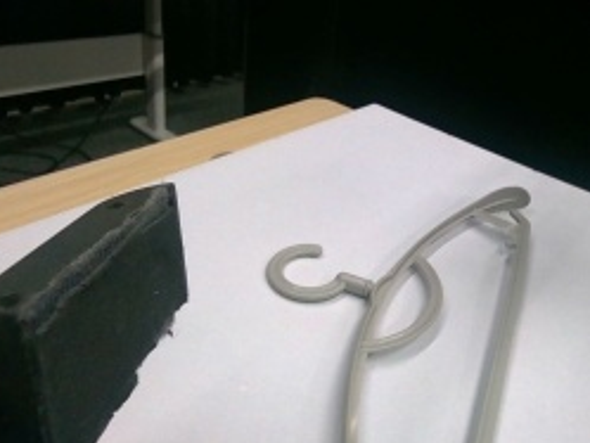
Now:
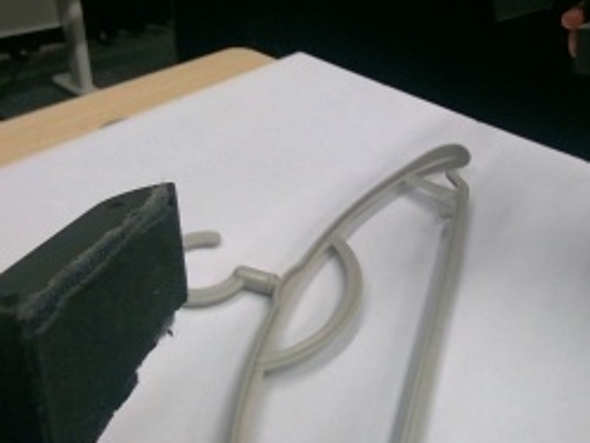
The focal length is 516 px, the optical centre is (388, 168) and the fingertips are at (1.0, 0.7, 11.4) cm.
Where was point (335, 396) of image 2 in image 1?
[425, 379]
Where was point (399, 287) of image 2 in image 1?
[472, 301]
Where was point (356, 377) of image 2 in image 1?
[441, 366]
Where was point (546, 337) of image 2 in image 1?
out of view
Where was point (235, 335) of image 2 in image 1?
[340, 326]
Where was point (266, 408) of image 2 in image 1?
[369, 384]
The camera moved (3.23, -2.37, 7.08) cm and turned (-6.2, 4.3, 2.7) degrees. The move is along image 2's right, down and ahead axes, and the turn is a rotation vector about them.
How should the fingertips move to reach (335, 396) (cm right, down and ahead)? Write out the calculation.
In image 1: (425, 379)
Lens distortion: small
Without the rotation = (425, 379) rotated by (6.2, -4.3, -2.7) degrees = (394, 315)
Shift in y = 315 - 396 = -81 px
Pixels from centre = 315 - 168 = 147 px
Depth = (focal length * move down - pixels from centre * move ahead) / shift = (516 * (-2.37) - 147 * 7.08) / (-81) = (-1222.92 - 1040.76) / (-81) = -2263.68 / (-81) = 27.9 cm
Right of the camera = (x - centre x) * depth / focal length = (335 - 388) * 27.9 / 516 = -2.9 cm
Down from the camera = (y - centre y) * depth / focal length = (396 - 168) * 27.9 / 516 = 12.3 cm
Offset = (right, down, depth) - fingertips = (-2.9, 12.3, 27.9) - (1.0, 0.7, 11.4) = (-3.9, 11.6, 16.5) cm
Is that point where the fingertips would close? no
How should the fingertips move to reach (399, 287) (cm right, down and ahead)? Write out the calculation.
In image 1: (472, 301)
Lens distortion: small
Without the rotation = (472, 301) rotated by (6.2, -4.3, -2.7) degrees = (436, 239)
Shift in y = 239 - 287 = -48 px
Pixels from centre = 239 - 168 = 71 px
Depth = (focal length * move down - pixels from centre * move ahead) / shift = (516 * (-2.37) - 71 * 7.08) / (-48) = (-1222.92 - 502.68) / (-48) = -1725.6 / (-48) = 35.9 cm
Right of the camera = (x - centre x) * depth / focal length = (399 - 388) * 35.9 / 516 = 0.8 cm
Down from the camera = (y - centre y) * depth / focal length = (287 - 168) * 35.9 / 516 = 8.3 cm
Offset = (right, down, depth) - fingertips = (0.8, 8.3, 35.9) - (1.0, 0.7, 11.4) = (-0.2, 7.6, 24.5) cm
Is that point where the fingertips would close? no
